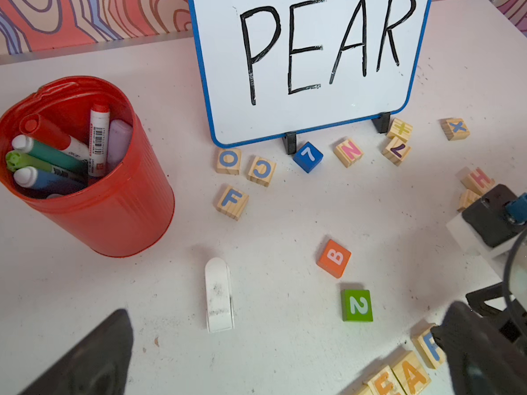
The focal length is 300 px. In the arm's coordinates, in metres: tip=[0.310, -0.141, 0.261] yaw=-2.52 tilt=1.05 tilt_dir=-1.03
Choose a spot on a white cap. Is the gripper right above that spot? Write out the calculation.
White cap: at (217, 294)
Going straight down, the gripper lands at: (241, 354)
Gap right in the image ~ -0.028 m
Gap up in the image ~ 0.046 m
Image right, in the arm's axes = (cos(yaw), sin(yaw)) = (cos(-2.52), sin(-2.52)) = (-0.813, -0.582)
Image up, in the arm's axes = (-sin(yaw), cos(yaw)) = (0.582, -0.813)
Move = gap right * image right + gap up * image up = -0.028 * (-0.813, -0.582) + 0.046 * (0.582, -0.813) = (0.050, -0.021) m
Goal = tip + move = (0.310, -0.141) + (0.050, -0.021) = (0.360, -0.162) m
Distance to move = sqrt(0.050**2 + (-0.021)**2) = 0.054 m
Lined up (within 0.02 m)? 0.054 >= 0.02, so no
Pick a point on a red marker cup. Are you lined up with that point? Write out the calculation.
Red marker cup: at (106, 192)
Going straight down, the gripper lands at: (241, 354)
Gap right in the image ~ -0.110 m
Gap up in the image ~ 0.091 m
Image right, in the arm's axes = (cos(yaw), sin(yaw)) = (cos(-2.52), sin(-2.52)) = (-0.813, -0.582)
Image up, in the arm's axes = (-sin(yaw), cos(yaw)) = (0.582, -0.813)
Move = gap right * image right + gap up * image up = -0.110 * (-0.813, -0.582) + 0.091 * (0.582, -0.813) = (0.142, -0.010) m
Goal = tip + move = (0.310, -0.141) + (0.142, -0.010) = (0.452, -0.151) m
Distance to move = sqrt(0.142**2 + (-0.010)**2) = 0.142 m
Lined up (within 0.02 m)? 0.142 >= 0.02, so no
